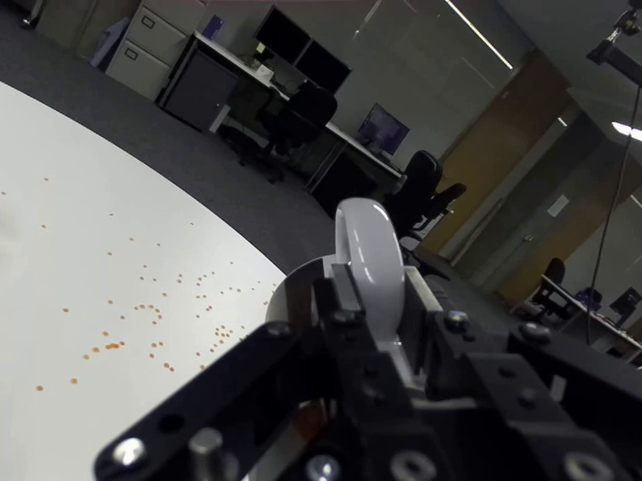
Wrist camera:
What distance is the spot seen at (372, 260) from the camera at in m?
From the viewpoint of this photo, the spot seen at (372, 260) is 0.16 m away.
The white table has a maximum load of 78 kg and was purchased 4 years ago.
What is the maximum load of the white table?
78 kg
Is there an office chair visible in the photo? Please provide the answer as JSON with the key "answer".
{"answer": "yes"}
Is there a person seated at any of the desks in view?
No, there is not.
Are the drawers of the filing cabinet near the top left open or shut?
Shut
